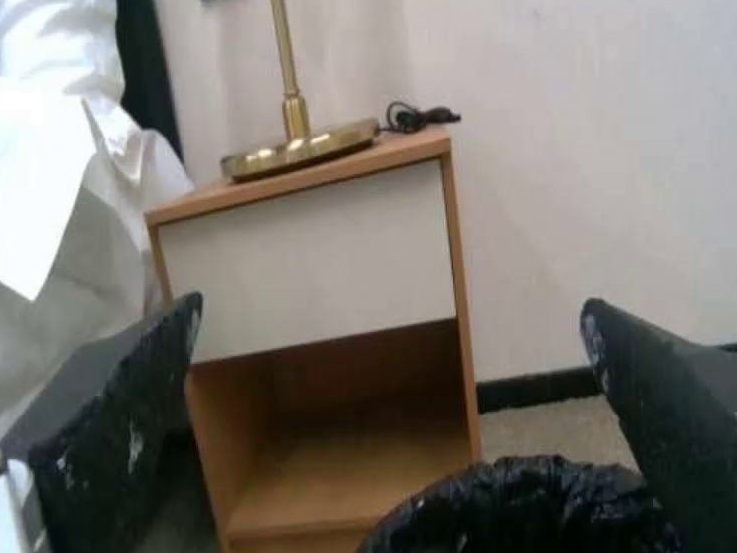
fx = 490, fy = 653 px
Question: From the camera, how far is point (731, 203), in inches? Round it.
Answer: 33 inches

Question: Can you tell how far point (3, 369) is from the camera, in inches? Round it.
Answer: 16 inches

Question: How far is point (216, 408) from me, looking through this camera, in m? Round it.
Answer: 0.72 metres

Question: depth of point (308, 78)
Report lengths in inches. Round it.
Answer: 35 inches

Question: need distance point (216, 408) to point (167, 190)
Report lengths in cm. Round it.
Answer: 29 centimetres

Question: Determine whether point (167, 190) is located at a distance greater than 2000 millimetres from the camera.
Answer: Nope

